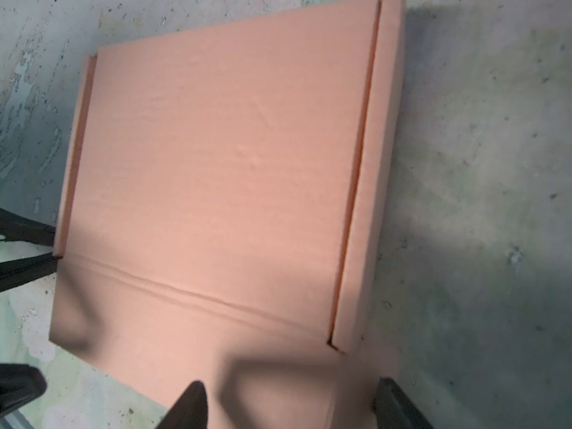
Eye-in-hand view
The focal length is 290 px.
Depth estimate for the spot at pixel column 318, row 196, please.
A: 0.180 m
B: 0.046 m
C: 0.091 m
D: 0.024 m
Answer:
C
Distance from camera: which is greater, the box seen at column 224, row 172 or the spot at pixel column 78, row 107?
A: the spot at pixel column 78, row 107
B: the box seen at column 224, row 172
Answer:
A
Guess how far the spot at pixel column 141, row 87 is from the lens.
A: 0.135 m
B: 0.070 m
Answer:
A
